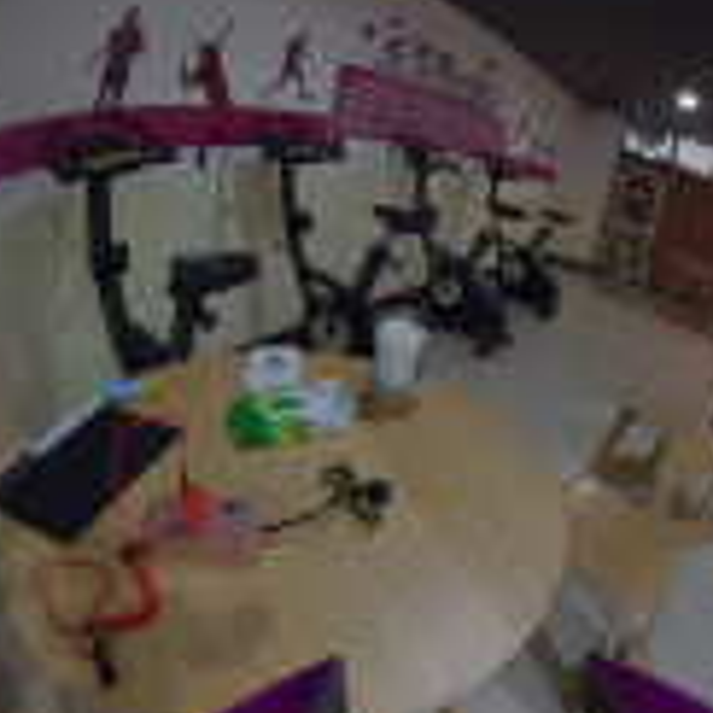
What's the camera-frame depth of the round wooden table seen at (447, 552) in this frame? The estimated depth of the round wooden table seen at (447, 552) from the camera is 0.60 m.
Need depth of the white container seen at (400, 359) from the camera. The white container seen at (400, 359) sits 0.92 m from the camera.
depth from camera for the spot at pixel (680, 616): The distance between the lens and the spot at pixel (680, 616) is 1.38 m.
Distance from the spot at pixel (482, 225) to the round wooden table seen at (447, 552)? Going straight from the round wooden table seen at (447, 552) to the spot at pixel (482, 225) covers 4.87 m.
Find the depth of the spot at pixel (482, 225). Along the camera's viewing axis, the spot at pixel (482, 225) is 5.06 m out.
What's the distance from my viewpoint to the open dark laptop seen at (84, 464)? In this image, the depth of the open dark laptop seen at (84, 464) is roughly 0.72 m.
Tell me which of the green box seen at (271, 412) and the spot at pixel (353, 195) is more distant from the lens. Between the green box seen at (271, 412) and the spot at pixel (353, 195), the greater distance from the camera belongs to the spot at pixel (353, 195).
